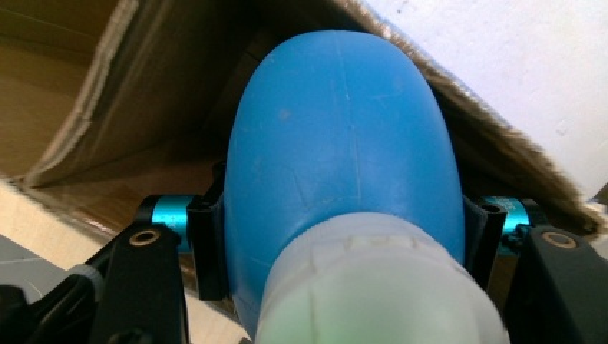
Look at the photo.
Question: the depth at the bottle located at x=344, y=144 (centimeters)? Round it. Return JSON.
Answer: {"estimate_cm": 7}

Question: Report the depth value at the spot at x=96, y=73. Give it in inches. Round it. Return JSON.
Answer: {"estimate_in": 3}

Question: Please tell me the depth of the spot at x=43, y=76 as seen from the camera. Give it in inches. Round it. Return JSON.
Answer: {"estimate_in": 6}

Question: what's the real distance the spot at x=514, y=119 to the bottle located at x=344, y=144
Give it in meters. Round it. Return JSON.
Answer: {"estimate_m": 0.23}

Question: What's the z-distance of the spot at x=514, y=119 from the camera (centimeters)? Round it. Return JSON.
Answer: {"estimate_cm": 24}

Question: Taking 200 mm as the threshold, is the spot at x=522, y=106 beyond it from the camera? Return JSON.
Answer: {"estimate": true}

